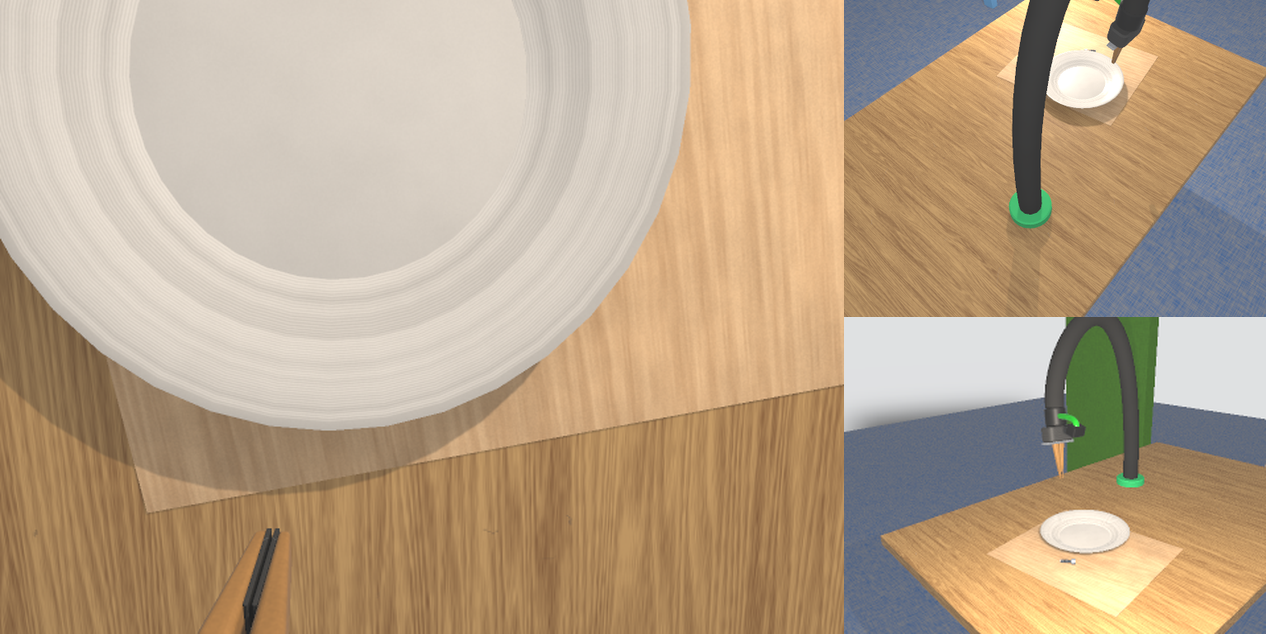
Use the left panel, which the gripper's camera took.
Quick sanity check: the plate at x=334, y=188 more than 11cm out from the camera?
yes

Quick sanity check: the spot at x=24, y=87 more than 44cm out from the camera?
no

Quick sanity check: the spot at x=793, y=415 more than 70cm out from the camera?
no

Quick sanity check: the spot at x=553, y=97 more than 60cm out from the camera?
no

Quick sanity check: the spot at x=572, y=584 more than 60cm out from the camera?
no

